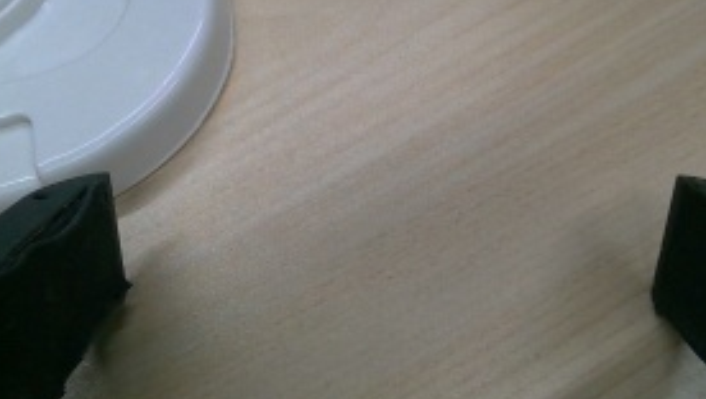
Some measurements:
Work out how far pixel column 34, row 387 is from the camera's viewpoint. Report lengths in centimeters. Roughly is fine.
7
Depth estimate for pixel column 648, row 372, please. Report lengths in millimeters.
95
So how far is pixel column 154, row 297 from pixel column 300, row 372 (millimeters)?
29
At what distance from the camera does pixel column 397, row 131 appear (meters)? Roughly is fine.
0.11
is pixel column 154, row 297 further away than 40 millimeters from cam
Yes
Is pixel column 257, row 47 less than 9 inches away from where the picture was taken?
Yes
